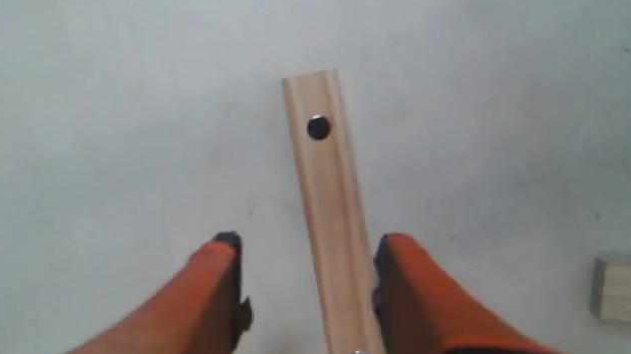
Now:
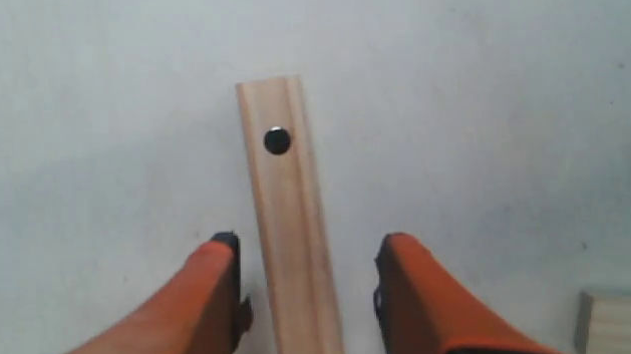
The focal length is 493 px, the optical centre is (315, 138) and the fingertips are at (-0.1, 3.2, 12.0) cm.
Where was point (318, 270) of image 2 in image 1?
[356, 243]
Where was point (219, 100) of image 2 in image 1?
[266, 93]
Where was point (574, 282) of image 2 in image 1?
[588, 249]
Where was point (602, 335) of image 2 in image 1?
[616, 297]
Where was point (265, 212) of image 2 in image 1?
[309, 191]
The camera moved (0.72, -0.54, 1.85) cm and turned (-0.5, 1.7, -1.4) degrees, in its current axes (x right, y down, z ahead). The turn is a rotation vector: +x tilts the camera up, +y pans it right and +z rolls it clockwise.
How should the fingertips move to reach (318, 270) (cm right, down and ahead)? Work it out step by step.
In image 1: (356, 243)
Lens distortion: small
Without the rotation = (356, 243) rotated by (0.5, -1.7, 1.4) degrees = (339, 239)
Parallax in y = 239 - 270 = -31 px
Pixels from centre = 239 - 138 = 101 px
Depth = (focal length * move down - pixels from centre * move ahead) / parallax = (493 * (-0.54) - 101 * 1.85) / (-31) = (-266.22 - 186.85) / (-31) = -453.07 / (-31) = 14.6 cm
Right of the camera = (x - centre x) * depth / focal length = (318 - 315) * 14.6 / 493 = 0.1 cm
Down from the camera = (y - centre y) * depth / focal length = (270 - 138) * 14.6 / 493 = 3.9 cm
Offset = (right, down, depth) - fingertips = (0.1, 3.9, 14.6) - (-0.1, 3.2, 12.0) = (0.2, 0.7, 2.6) cm
Between the fingers? no
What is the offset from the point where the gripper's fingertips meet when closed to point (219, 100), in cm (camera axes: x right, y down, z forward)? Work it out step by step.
In image 1: (266, 93)
Lens distortion: small
Without the rotation = (266, 93) rotated by (0.5, -1.7, 1.4) degrees = (252, 87)
Parallax in x = 252 - 219 = 33 px
Pixels from centre = 252 - 315 = -63 px
Depth = (focal length * move right - pixels from centre * move ahead) / parallax = (493 * 0.72 - (-63) * 1.85) / 33 = (354.96 - (-116.55)) / 33 = 471.51 / 33 = 14.3 cm
Right of the camera = (x - centre x) * depth / focal length = (219 - 315) * 14.3 / 493 = -2.8 cm
Down from the camera = (y - centre y) * depth / focal length = (100 - 138) * 14.3 / 493 = -1.1 cm
Offset = (right, down, depth) - fingertips = (-2.8, -1.1, 14.3) - (-0.1, 3.2, 12.0) = (-2.7, -4.3, 2.3) cm
Between the fingers? no
